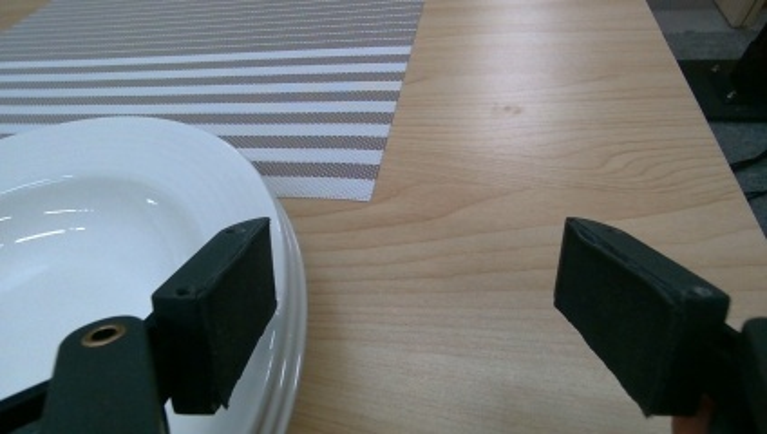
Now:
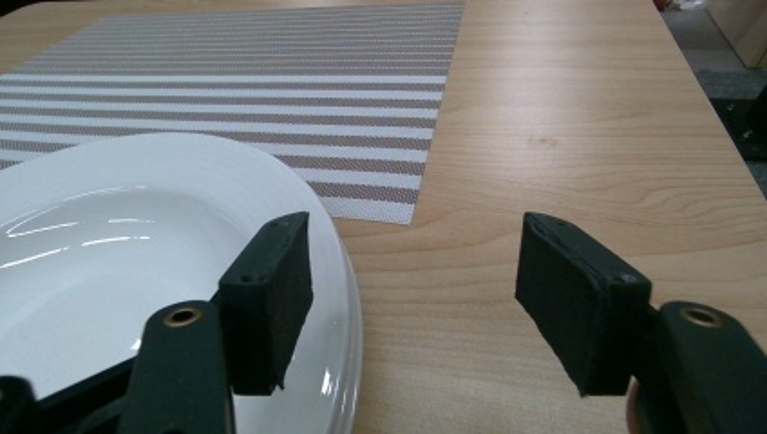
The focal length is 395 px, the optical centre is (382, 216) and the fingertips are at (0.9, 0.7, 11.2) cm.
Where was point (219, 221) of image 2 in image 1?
[164, 207]
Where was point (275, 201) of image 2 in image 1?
[221, 185]
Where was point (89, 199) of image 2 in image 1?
[23, 192]
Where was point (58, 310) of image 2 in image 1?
out of view
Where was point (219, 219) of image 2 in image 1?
[164, 205]
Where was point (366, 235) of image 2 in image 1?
[324, 214]
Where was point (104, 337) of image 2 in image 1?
[32, 339]
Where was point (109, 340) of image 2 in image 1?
[38, 341]
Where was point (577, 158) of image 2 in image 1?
[541, 125]
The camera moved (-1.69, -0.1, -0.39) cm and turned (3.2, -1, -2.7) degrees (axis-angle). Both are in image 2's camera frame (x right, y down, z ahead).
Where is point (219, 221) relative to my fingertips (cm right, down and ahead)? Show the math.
Match in image 1: (164, 207)
Lens distortion: small
Without the rotation = (164, 207) rotated by (-3.2, 1, 2.7) degrees = (173, 219)
Shift in x = 173 - 219 = -46 px
Pixels from centre = 173 - 382 = -209 px
Depth = (focal length * move right - pixels from centre * move ahead) / shift = (395 * (-1.69) - (-209) * (-0.39)) / (-46) = (-667.55 - 81.51) / (-46) = -749.06 / (-46) = 16.3 cm
Right of the camera = (x - centre x) * depth / focal length = (219 - 382) * 16.3 / 395 = -6.7 cm
Down from the camera = (y - centre y) * depth / focal length = (221 - 216) * 16.3 / 395 = 0.2 cm
Offset = (right, down, depth) - fingertips = (-6.7, 0.2, 16.3) - (0.9, 0.7, 11.2) = (-7.6, -0.5, 5.1) cm
If I closed now, would that point be between the fingertips? no
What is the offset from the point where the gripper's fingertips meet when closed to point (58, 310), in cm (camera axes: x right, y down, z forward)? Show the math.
Match in image 1: out of view, so can't triangulate
Depth by eye ≈ 16.3 cm
Right of the camera = (x - centre x) * depth / focal length = (58 - 382) * 16.3 / 395 = -13.4 cm
Down from the camera = (y - centre y) * depth / focal length = (310 - 216) * 16.3 / 395 = 3.9 cm
Offset = (right, down, depth) - fingertips = (-13.4, 3.9, 16.3) - (0.9, 0.7, 11.2) = (-14.3, 3.2, 5.1) cm
If I closed now, would that point be between the fingertips? no
